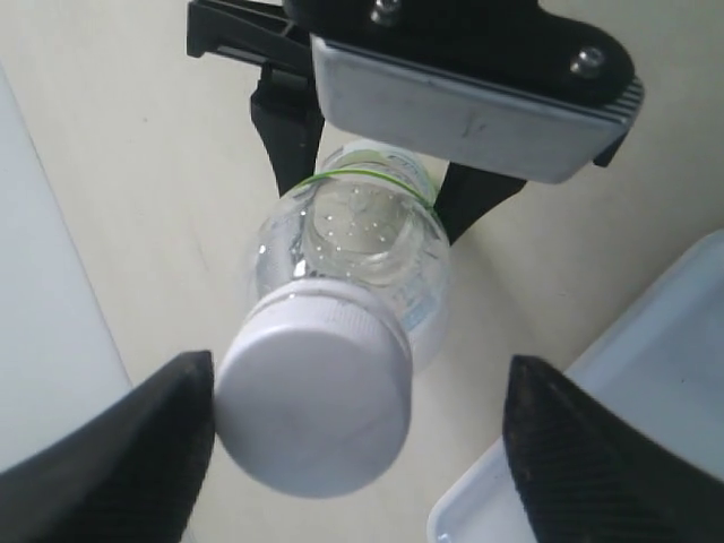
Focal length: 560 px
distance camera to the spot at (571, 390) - 10 cm
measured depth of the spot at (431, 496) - 34 cm
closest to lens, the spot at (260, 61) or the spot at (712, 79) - The spot at (260, 61)
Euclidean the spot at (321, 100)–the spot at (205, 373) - 6 cm
